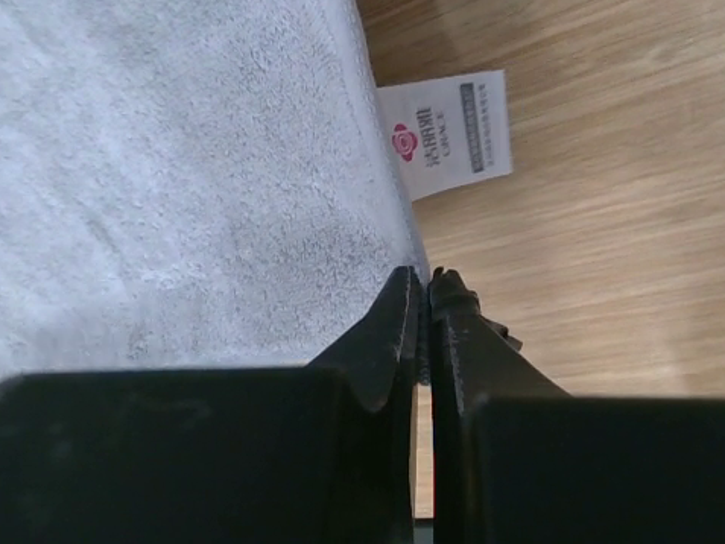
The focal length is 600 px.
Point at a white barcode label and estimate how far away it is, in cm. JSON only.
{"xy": [447, 126], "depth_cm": 17.3}
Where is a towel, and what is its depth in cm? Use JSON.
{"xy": [178, 195], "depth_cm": 20.9}
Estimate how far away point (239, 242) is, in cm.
21.0
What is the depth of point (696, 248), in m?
0.17
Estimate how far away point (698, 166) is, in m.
0.16
